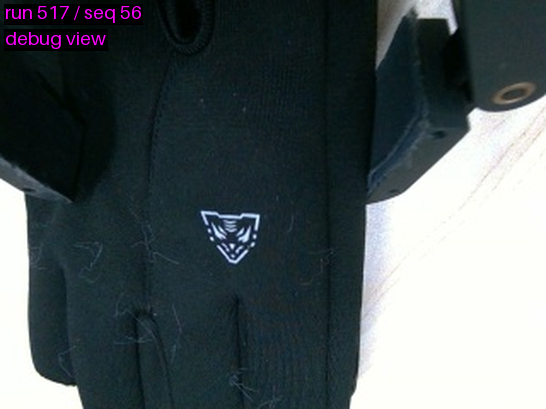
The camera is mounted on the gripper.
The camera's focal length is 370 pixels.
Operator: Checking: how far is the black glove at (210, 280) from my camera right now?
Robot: 0.094 m.
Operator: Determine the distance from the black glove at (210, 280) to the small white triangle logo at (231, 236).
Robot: 0.013 m.
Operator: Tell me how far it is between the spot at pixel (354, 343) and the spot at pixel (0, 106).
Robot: 0.098 m.
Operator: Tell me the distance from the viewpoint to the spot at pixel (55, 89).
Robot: 0.084 m.
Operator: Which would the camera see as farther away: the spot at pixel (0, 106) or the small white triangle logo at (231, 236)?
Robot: The small white triangle logo at (231, 236).
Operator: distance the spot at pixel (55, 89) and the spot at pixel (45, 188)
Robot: 0.024 m.
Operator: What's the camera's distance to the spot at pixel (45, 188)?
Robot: 0.080 m.
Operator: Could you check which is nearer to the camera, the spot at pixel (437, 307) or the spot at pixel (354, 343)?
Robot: The spot at pixel (354, 343).
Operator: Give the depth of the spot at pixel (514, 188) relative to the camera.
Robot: 0.111 m.
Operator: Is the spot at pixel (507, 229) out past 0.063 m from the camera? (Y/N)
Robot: Y.
